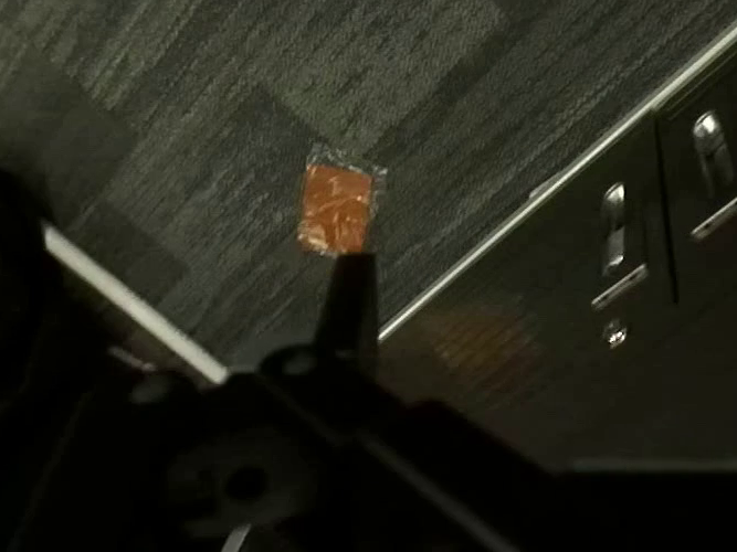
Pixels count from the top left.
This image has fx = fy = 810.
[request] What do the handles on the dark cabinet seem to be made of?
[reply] They seem to be made of shiny metal.
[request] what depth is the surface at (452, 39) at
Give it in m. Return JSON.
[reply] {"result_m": 1.064}
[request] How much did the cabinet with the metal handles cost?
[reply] The photo can't show its price, so I can't tell.
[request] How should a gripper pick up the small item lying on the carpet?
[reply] Grip it gently by an edge so the thin wrapping doesn't tear.
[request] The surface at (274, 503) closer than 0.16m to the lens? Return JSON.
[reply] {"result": true}
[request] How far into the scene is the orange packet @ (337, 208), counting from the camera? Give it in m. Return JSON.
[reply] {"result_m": 1.231}
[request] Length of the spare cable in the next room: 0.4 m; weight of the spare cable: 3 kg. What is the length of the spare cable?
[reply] 0.4 m
